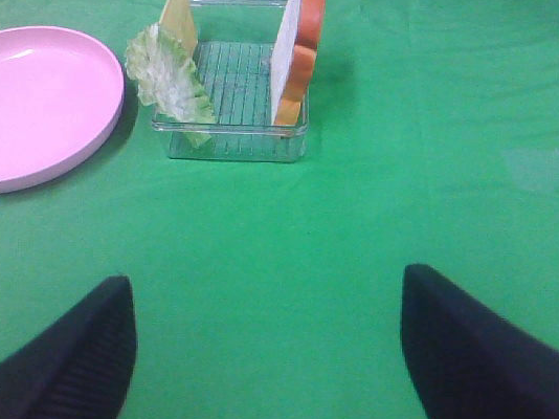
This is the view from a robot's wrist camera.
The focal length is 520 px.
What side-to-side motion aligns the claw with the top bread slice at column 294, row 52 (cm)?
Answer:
For the top bread slice at column 294, row 52: 3.3 cm to the right.
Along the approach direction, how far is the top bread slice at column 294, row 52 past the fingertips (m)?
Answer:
Roughly 0.318 m.
